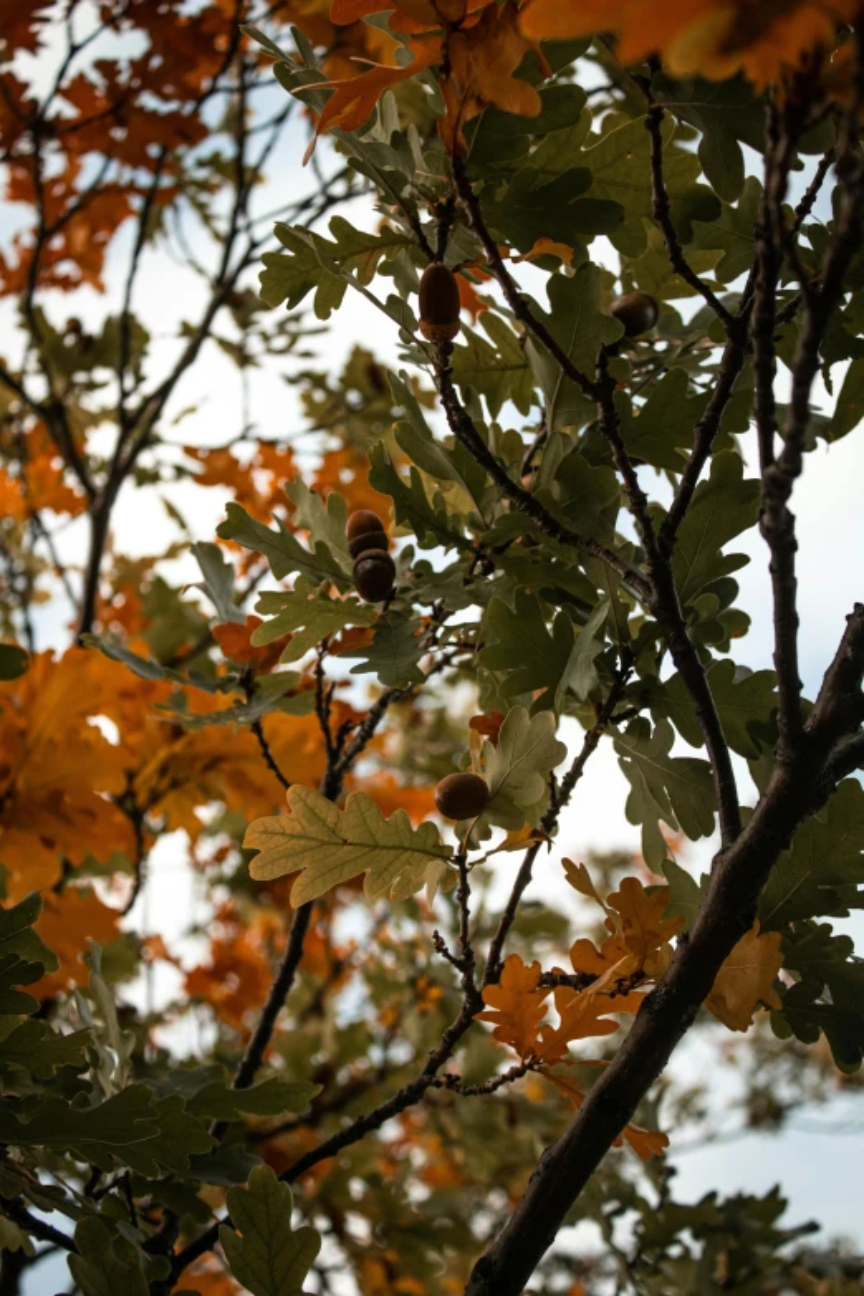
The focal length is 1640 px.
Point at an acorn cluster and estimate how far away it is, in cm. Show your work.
Location: (369, 555)
Endpoints: (361, 508), (379, 601)
Size in pixels = √((379 − 361)² + (601 − 508)²) = 95 px
True size ≈ 4.1 cm
Depth = focal length × true size ÷ size in pixels = 1640 × 4.1 ÷ 95 = 70.8 cm
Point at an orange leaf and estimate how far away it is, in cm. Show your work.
Location: (747, 979)
Endpoints: (724, 1025), (770, 932)
Size in pixels = √((770 − 724)² + (1025 − 932)²) = 104 px
True size ≈ 3.9 cm
Depth = focal length × true size ÷ size in pixels = 1640 × 3.9 ÷ 104 = 61.5 cm
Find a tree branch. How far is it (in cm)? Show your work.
Location: (523, 495)
Endpoints: (437, 369), (643, 601)
Size in pixels = √((643 − 437)² + (601 − 369)²) = 310 px
True size ≈ 11.7 cm
Depth = focal length × true size ÷ size in pixels = 1640 × 11.7 ÷ 310 = 61.9 cm
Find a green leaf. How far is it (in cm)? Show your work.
Location: (341, 844)
Endpoints: (244, 841), (449, 849)
Size in pixels = √((449 − 244)² + (849 − 841)²) = 205 px
True size ≈ 7.9 cm
Depth = focal length × true size ÷ size in pixels = 1640 × 7.9 ÷ 205 = 63.2 cm
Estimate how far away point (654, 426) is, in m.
0.69
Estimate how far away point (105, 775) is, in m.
0.93
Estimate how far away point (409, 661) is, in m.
0.70
